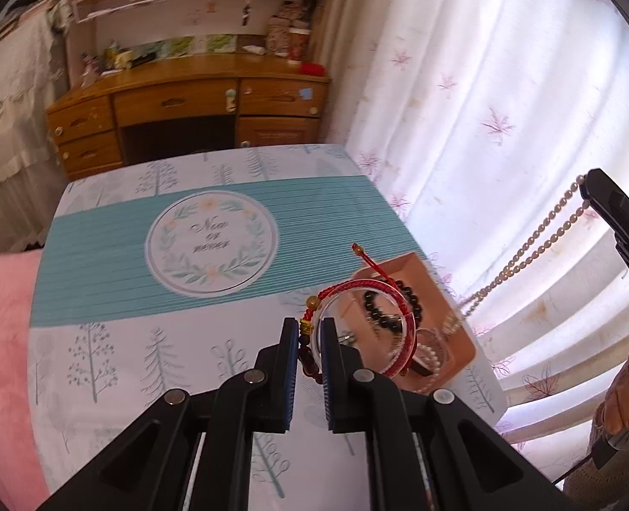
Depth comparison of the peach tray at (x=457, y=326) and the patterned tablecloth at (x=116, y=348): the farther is the peach tray.
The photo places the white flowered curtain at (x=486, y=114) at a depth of 12.9 in.
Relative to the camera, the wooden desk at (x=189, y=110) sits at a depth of 30.7 in.
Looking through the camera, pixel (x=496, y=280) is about 14.9 in away.
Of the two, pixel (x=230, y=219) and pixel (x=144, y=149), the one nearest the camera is pixel (x=230, y=219).
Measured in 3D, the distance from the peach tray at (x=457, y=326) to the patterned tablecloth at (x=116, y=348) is 17.3 in.
